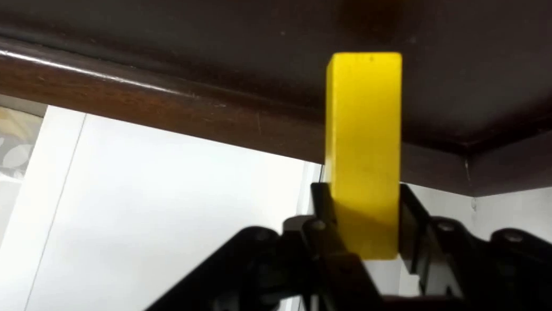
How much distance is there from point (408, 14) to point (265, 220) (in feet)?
3.756

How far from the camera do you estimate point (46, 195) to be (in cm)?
125.8

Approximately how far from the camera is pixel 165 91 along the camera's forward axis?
10.01 inches

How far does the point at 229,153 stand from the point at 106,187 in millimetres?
407

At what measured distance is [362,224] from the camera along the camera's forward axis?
146 mm

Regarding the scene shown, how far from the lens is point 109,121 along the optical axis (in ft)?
4.288

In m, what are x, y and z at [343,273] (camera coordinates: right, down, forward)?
(0.016, 0.029, 0.094)

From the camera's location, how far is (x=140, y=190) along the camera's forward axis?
1261 millimetres

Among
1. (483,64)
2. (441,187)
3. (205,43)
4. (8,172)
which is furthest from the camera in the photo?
(8,172)

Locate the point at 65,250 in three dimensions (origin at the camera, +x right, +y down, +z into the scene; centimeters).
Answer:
(-66.0, 29.8, 123.5)

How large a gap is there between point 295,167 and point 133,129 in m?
0.549

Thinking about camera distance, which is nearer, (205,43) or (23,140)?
(205,43)

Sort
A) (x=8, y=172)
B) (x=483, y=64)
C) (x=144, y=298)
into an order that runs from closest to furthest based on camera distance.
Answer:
(x=483, y=64), (x=144, y=298), (x=8, y=172)

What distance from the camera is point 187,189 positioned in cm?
126.3

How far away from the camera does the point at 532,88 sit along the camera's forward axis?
0.592 ft

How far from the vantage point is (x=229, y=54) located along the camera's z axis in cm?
20.9

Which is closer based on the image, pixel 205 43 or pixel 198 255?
pixel 205 43

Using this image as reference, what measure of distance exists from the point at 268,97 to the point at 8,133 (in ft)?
8.097

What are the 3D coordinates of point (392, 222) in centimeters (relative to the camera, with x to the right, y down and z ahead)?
(4.4, 2.6, 14.6)

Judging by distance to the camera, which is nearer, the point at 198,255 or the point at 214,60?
the point at 214,60

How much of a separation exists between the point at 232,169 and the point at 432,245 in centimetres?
117.5

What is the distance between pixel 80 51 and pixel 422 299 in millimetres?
238

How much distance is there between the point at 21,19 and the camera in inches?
8.56
